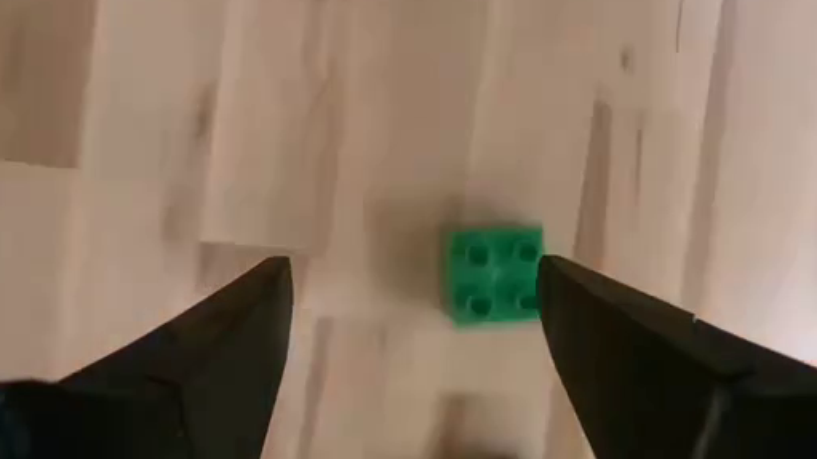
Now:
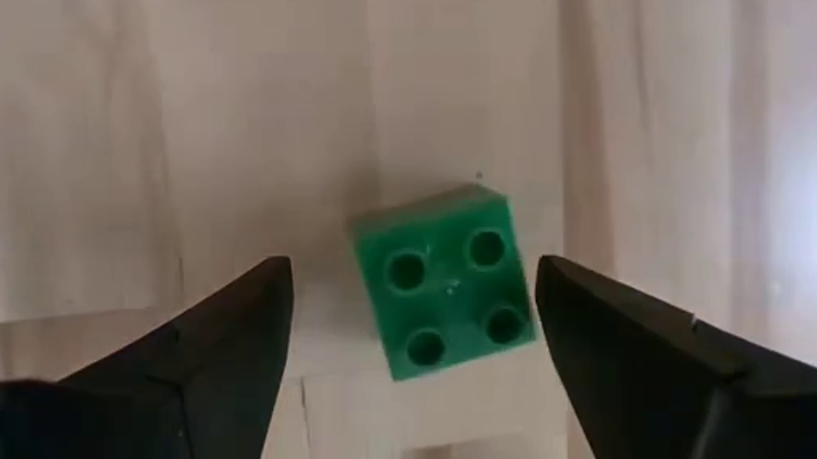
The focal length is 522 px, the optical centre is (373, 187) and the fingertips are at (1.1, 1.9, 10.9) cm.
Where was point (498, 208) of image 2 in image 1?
[536, 232]
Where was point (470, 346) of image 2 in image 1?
[507, 310]
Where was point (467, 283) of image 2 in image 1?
[512, 272]
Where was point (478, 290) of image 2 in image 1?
[518, 277]
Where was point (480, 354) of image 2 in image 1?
[513, 316]
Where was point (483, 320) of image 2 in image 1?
[518, 296]
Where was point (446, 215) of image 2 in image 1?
[506, 227]
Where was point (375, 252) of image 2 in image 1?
[453, 247]
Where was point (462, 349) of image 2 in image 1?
[502, 311]
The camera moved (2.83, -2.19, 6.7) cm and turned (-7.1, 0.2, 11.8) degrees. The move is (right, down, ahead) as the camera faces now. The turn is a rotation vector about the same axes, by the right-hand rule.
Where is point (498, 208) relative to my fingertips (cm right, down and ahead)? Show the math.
Same point in image 1: (536, 232)
Lens distortion: small
With the camera's turn undone = (536, 232) rotated by (7.1, -0.2, -11.8) degrees = (533, 134)
Disparity in y = 134 - 208 = -74 px
Pixels from centre = 134 - 187 = -53 px
Depth = (focal length * move down - pixels from centre * move ahead) / disparity = (522 * (-2.19) - (-53) * 6.7) / (-74) = (-1143.18 - (-355.1)) / (-74) = -788.08 / (-74) = 10.6 cm
Right of the camera = (x - centre x) * depth / focal length = (498 - 373) * 10.6 / 522 = 2.5 cm
Down from the camera = (y - centre y) * depth / focal length = (208 - 187) * 10.6 / 522 = 0.4 cm
From the fingertips = (right, down, depth) - fingertips = (2.5, 0.4, 10.6) - (1.1, 1.9, 10.9) = (1.4, -1.5, -0.3) cm
Is that point where the fingertips would close? maybe
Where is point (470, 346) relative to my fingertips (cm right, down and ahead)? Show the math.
Same point in image 1: (507, 310)
Lens distortion: small
With the camera's turn undone = (507, 310) rotated by (7.1, -0.2, -11.8) degrees = (518, 215)
Disparity in y = 215 - 346 = -131 px
Pixels from centre = 215 - 187 = 28 px
Depth = (focal length * move down - pixels from centre * move ahead) / disparity = (522 * (-2.19) - 28 * 6.7) / (-131) = (-1143.18 - 187.6) / (-131) = -1330.78 / (-131) = 10.2 cm
Right of the camera = (x - centre x) * depth / focal length = (470 - 373) * 10.2 / 522 = 1.9 cm
Down from the camera = (y - centre y) * depth / focal length = (346 - 187) * 10.2 / 522 = 3.1 cm
From the fingertips = (right, down, depth) - fingertips = (1.9, 3.1, 10.2) - (1.1, 1.9, 10.9) = (0.8, 1.2, -0.7) cm
Is that point where the fingertips would close? yes
